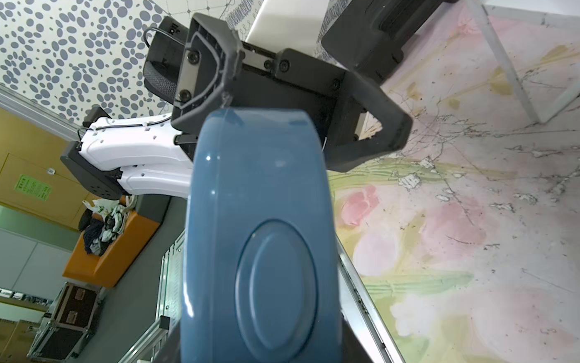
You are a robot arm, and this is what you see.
Prompt: How much distance separates the camera from pixel (94, 159)?
(a) 14 in (b) 7 in (c) 2 in (d) 3 in
Response: a

Prompt: Find the difference in distance from the camera, pixel (477, 356) versus the case near (259, 244).
(a) 8 in (b) 20 in (c) 32 in (d) 13 in
Response: a

Prompt: What's the depth to pixel (253, 244)?
(a) 4 in (b) 3 in (c) 2 in (d) 1 in
Response: b

Prompt: Pixel (253, 244) from pixel (176, 53), distance?
(a) 33 in (b) 21 in (c) 13 in (d) 9 in
Response: d

Prompt: From this vantage point, how far off is pixel (280, 331)?
Response: 3 in.

Prompt: Not the pixel distance, the real one: how far is pixel (280, 331) from pixel (550, 359)?
(a) 16 in (b) 11 in (c) 23 in
Response: b

Prompt: In this image, is pixel (176, 53) over 6.2 in away from the camera?
(a) Yes (b) No
Response: a

Prompt: When you look at this picture and think about how far things are from the camera, which would you say is nearer, pixel (67, 65) or pixel (550, 359)?
(a) pixel (550, 359) (b) pixel (67, 65)
Response: a

